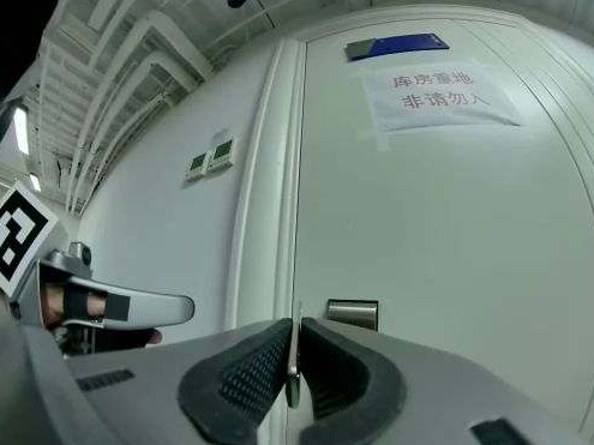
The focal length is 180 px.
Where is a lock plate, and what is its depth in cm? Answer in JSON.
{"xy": [352, 313], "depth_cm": 22.6}
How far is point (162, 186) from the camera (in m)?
0.58
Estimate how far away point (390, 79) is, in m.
0.30
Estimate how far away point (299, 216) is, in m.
0.31
